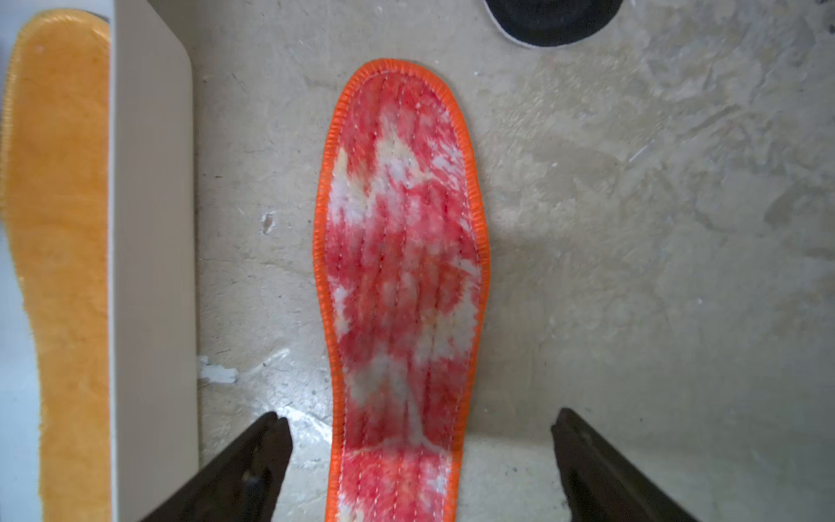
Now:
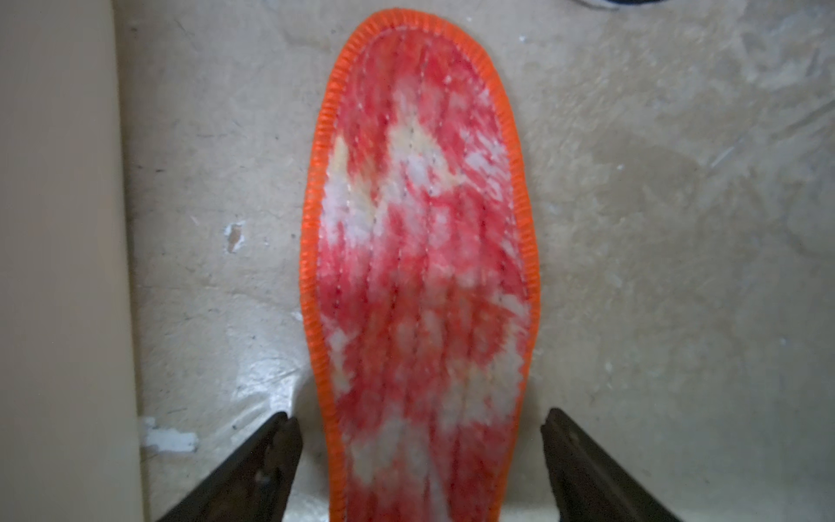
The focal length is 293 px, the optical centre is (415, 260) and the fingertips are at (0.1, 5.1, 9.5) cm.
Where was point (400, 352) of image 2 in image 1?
[385, 304]
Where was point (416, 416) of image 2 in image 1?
[397, 353]
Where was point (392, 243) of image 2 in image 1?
[379, 223]
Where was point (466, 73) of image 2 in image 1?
[431, 100]
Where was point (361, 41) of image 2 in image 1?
[356, 82]
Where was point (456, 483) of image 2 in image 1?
[428, 406]
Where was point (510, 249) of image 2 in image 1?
[466, 226]
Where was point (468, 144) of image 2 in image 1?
[434, 150]
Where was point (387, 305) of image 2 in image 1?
[375, 268]
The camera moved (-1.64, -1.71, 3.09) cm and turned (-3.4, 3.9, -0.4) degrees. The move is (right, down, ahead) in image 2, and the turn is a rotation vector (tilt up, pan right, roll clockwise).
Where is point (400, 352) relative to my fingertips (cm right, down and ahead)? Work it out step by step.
In image 1: (385, 304)
Lens distortion: small
Without the rotation = (385, 304) rotated by (3.4, -3.9, 0.4) degrees = (365, 286)
Shift in y = 286 − 352 = -66 px
Pixels from centre = 286 − 260 = 26 px
Depth = (focal length × move down − pixels from centre × move ahead) ÷ shift = (293 × (-1.71) − 26 × 3.09) ÷ (-66) = (-501.03 − 80.34) ÷ (-66) = -581.37 ÷ (-66) = 8.8 cm
Right of the camera ≈ -0.4 cm
Down from the camera ≈ 2.6 cm
Offset = (right, down, depth) − fingertips = (-0.4, 2.6, 8.8) − (0.1, 5.1, 9.5) = (-0.5, -2.5, -0.7) cm
Between the fingers? no
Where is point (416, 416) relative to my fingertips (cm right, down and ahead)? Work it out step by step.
In image 1: (397, 353)
Lens distortion: small
Without the rotation = (397, 353) rotated by (3.4, -3.9, 0.4) degrees = (377, 335)
Shift in y = 335 − 416 = -81 px
Pixels from centre = 335 − 260 = 75 px
Depth = (focal length × move down − pixels from centre × move ahead) ÷ shift = (293 × (-1.71) − 75 × 3.09) ÷ (-81) = (-501.03 − 231.75) ÷ (-81) = -732.78 ÷ (-81) = 9.0 cm
Right of the camera ≈ 0.0 cm
Down from the camera ≈ 4.5 cm
Offset = (right, down, depth) − fingertips = (0.0, 4.5, 9.0) − (0.1, 5.1, 9.5) = (-0.1, -0.6, -0.5) cm
Between the fingers? yes
